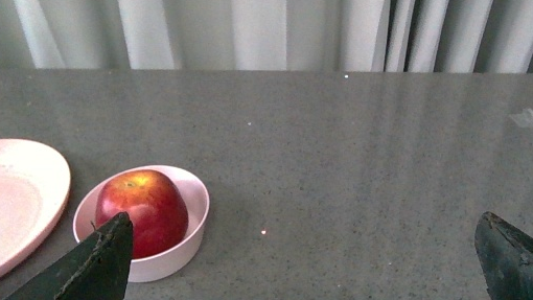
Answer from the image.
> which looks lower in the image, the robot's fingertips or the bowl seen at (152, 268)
In the image, the bowl seen at (152, 268) appears lower than the robot's fingertips.
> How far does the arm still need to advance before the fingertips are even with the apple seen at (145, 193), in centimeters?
It's 19.9 cm.
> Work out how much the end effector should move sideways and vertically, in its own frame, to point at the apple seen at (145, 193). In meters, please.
It's 0.113 m to the left and 0.150 m down in the gripper's frame.
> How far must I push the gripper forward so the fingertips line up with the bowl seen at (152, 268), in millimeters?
160 mm from the fingertips.
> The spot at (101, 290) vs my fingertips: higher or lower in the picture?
The spot at (101, 290) is lower in the picture.
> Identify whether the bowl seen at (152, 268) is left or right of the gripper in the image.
Left, no doubt.
